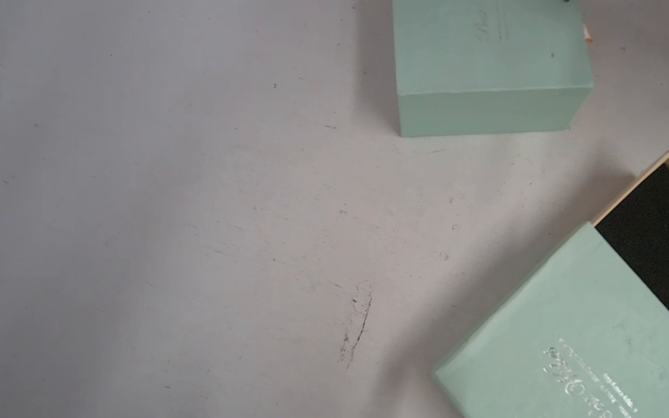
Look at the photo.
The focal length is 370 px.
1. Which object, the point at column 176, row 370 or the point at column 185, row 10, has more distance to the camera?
the point at column 185, row 10
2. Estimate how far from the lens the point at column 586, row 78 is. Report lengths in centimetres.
~15.7 centimeters
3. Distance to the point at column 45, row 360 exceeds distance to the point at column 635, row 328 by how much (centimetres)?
~8.1 centimeters
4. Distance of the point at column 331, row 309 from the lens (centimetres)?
~18.9 centimeters
